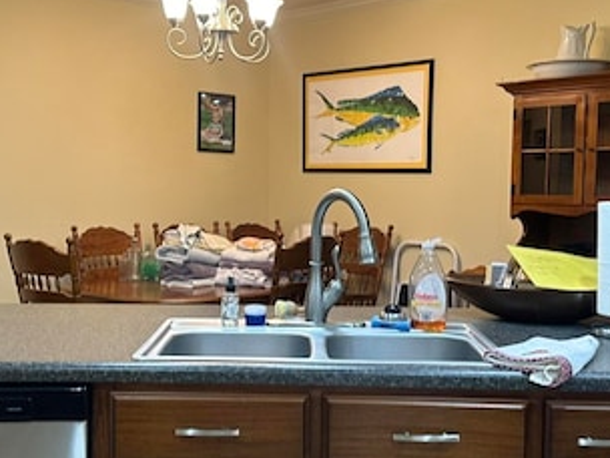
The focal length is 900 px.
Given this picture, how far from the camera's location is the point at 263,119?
239 inches

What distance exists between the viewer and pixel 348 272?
186 inches

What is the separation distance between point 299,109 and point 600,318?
3686 millimetres

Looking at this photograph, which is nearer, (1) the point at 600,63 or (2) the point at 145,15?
(1) the point at 600,63

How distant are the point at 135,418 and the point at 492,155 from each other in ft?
11.2

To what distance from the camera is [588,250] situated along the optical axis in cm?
426

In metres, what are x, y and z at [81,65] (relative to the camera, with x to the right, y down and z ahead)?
(-1.29, -0.94, 5.13)

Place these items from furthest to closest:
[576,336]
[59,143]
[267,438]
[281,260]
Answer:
[59,143]
[281,260]
[576,336]
[267,438]

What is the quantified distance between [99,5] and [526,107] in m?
2.50

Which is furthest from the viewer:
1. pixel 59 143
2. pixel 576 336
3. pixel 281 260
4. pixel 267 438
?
pixel 59 143

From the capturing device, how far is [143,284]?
4.30 metres

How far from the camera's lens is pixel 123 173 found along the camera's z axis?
17.5 feet

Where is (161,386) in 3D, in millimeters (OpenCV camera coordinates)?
(-300, 329, 1862)

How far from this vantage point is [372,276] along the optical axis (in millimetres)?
4621

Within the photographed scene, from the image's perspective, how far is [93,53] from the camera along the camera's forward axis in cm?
518

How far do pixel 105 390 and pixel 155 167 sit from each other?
12.3 feet

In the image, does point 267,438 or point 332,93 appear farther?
point 332,93

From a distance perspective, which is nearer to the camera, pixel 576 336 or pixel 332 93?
pixel 576 336

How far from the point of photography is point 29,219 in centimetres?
494

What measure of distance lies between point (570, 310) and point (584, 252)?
1.98 metres

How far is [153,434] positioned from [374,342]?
2.25 ft

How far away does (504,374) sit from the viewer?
1820 millimetres

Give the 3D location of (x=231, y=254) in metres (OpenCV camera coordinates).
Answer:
(-0.36, 0.12, 4.37)
